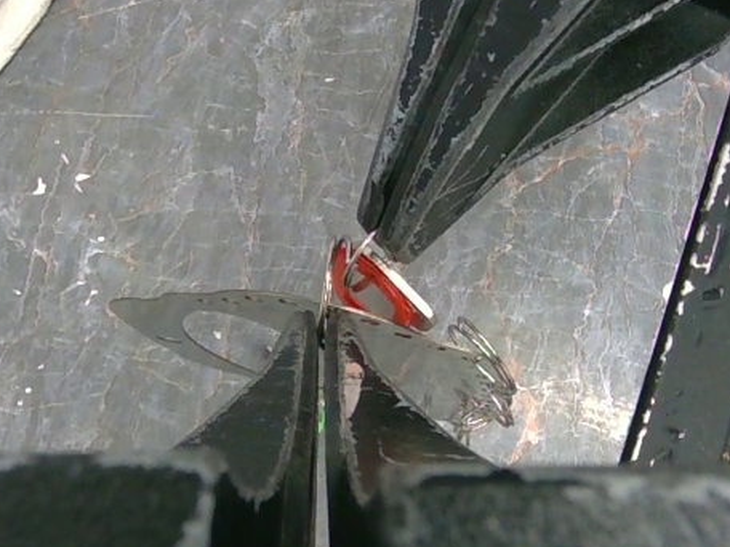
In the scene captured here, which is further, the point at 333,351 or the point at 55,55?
the point at 55,55

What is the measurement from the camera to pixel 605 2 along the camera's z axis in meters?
0.113

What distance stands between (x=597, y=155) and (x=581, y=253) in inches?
2.43

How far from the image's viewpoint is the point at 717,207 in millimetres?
393

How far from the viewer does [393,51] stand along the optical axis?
16.68 inches

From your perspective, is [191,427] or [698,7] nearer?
[698,7]

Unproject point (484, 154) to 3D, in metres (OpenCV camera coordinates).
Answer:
(0.021, -0.021, 0.121)

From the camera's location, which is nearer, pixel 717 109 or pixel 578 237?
pixel 578 237

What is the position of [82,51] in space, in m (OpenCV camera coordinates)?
(-0.179, -0.140, 0.422)

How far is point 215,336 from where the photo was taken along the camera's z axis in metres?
0.368

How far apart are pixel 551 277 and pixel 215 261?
0.184 metres

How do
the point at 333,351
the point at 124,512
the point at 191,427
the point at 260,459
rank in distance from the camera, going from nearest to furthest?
the point at 124,512 → the point at 260,459 → the point at 333,351 → the point at 191,427

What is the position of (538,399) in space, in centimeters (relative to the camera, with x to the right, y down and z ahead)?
(8.8, 6.3, 36.0)

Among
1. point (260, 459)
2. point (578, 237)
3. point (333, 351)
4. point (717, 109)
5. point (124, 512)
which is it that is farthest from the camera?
point (717, 109)

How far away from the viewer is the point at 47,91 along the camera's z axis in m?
0.413

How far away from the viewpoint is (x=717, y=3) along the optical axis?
12.8cm

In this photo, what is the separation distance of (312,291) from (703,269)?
211 millimetres

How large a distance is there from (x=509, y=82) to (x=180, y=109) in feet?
1.123

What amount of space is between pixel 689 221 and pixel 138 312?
0.307 meters

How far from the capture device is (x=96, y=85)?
0.414 meters

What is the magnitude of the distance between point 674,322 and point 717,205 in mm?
75

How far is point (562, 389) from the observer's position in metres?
0.362

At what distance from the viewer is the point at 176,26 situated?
1.405 feet
